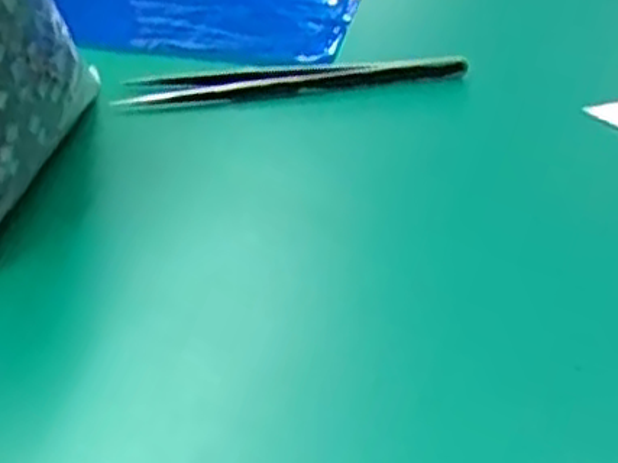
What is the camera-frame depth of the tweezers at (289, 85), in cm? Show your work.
Edges: (114, 103), (467, 62)
Physical span across the line of sight ~ 13.7 cm
Span in pixels = sqrt((467 - 114)**2 + (103 - 62)**2) = 355 px
Focal length ~ 930 px
Depth = focal length * physical span / span in pixels = 930 * 13.7 / 355 = 35.9 cm
